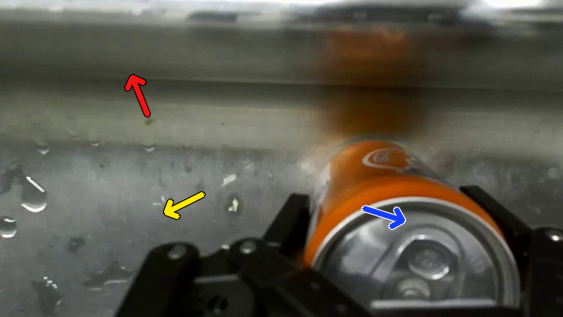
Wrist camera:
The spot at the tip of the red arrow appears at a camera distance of 0.20 meters.
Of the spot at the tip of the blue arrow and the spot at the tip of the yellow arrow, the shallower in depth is the spot at the tip of the blue arrow.
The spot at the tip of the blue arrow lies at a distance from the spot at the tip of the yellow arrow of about 0.13 meters.
